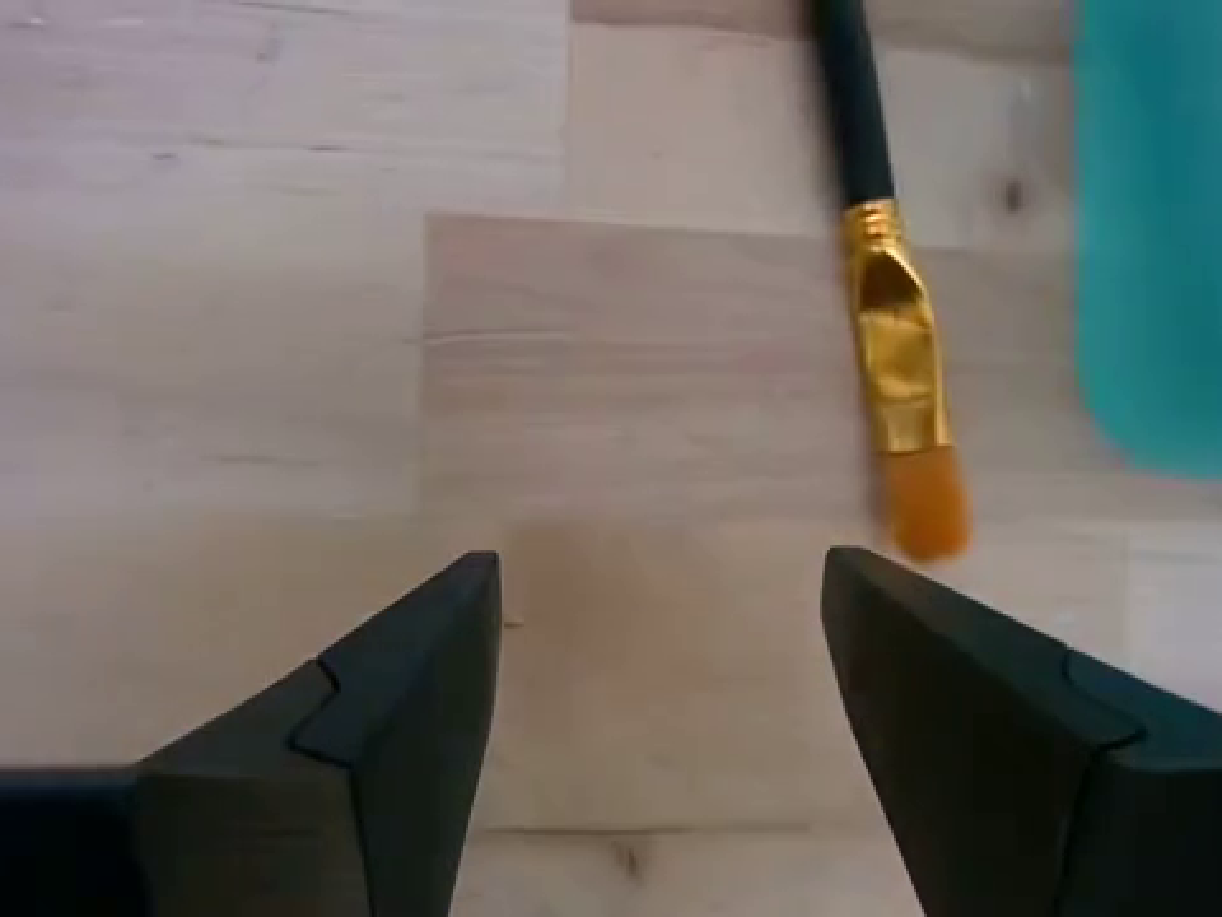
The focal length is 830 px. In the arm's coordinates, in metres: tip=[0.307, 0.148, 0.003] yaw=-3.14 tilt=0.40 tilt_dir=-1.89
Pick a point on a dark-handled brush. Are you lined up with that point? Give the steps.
Dark-handled brush: at (889, 332)
Spot straight below the gripper: (659, 581)
Error right in the picture ≈ 0.035 m
Error up in the picture ≈ 0.038 m
Picture right, in the arm's axes = (cos(yaw), sin(yaw)) = (cos(-3.14), sin(-3.14)) = (-1.000, -0.002)
Picture up, in the arm's axes = (-sin(yaw), cos(yaw)) = (0.002, -1.000)
Move = error right * picture right + error up * picture up = 0.035 * (-1.000, -0.002) + 0.038 * (0.002, -1.000) = (-0.035, -0.038) m
Target = tip + move = (0.307, 0.148) + (-0.035, -0.038) = (0.272, 0.110) m
Distance to move = sqrt((-0.035)^2 + (-0.038)^2) = 0.052 m
Lined up (within 0.02 m)? 0.052 >= 0.02, so no
